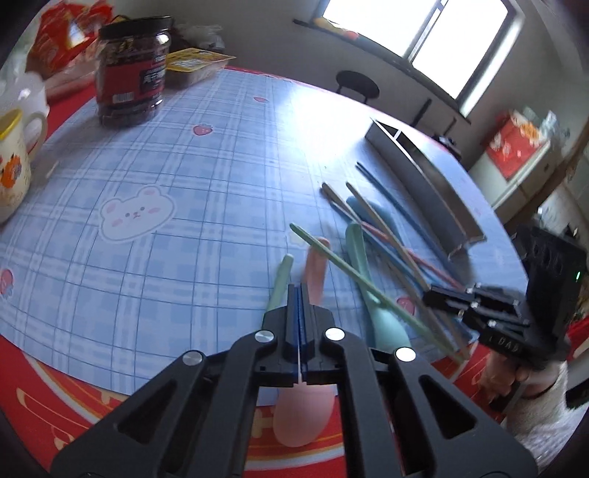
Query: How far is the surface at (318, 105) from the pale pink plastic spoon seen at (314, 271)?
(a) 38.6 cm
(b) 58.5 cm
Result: (a) 38.6 cm
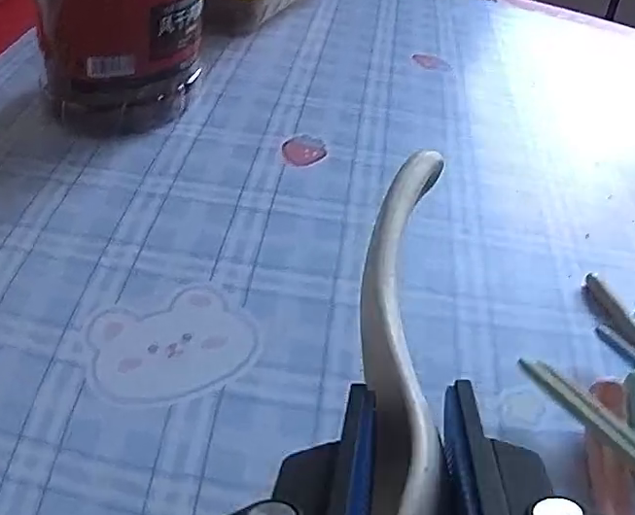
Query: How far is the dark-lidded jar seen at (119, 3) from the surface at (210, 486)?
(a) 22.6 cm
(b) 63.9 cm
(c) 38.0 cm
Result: (a) 22.6 cm
